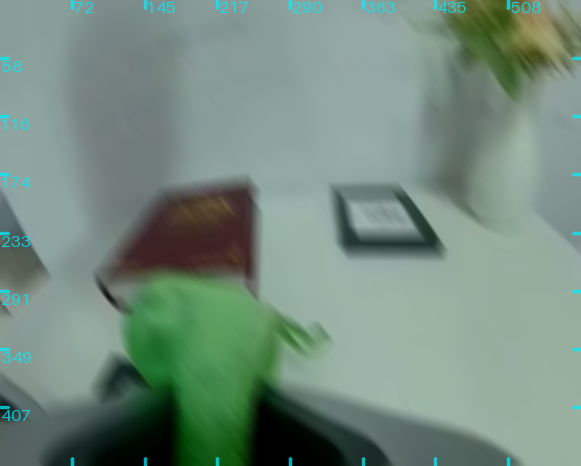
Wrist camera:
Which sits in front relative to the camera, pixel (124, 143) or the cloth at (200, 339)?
The cloth at (200, 339)
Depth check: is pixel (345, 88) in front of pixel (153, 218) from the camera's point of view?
No
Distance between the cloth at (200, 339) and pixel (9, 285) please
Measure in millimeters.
~3185 mm
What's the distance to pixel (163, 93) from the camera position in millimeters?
~369 mm
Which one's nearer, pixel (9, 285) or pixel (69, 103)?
Pixel (69, 103)
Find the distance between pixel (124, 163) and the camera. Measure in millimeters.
~426 mm
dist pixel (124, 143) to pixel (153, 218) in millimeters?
~223 mm
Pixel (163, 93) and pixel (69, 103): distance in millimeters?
~218 mm
